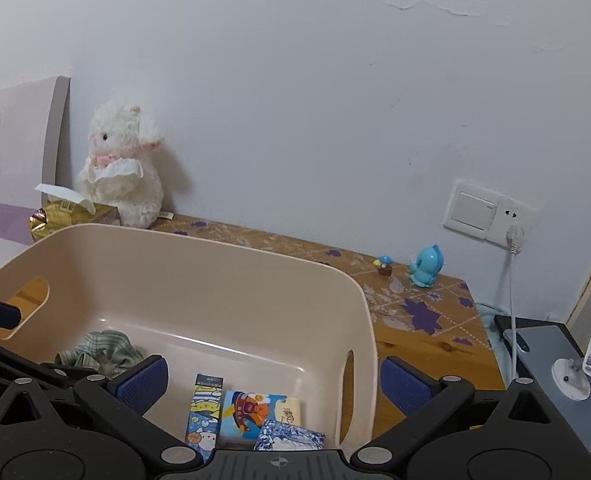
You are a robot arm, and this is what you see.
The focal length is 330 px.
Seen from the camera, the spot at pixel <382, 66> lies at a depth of 46.7 centimetres.
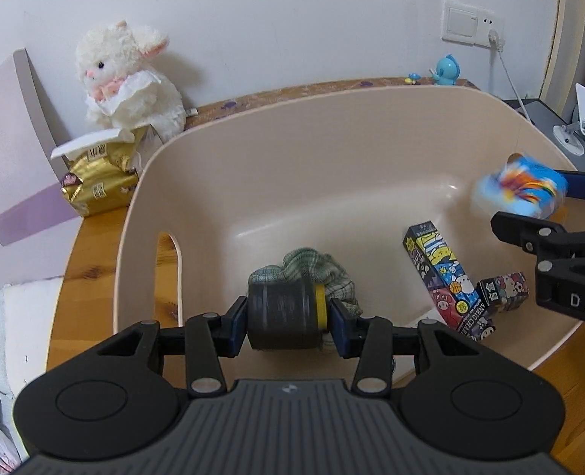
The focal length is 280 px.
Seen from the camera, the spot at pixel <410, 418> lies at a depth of 4.6 centimetres.
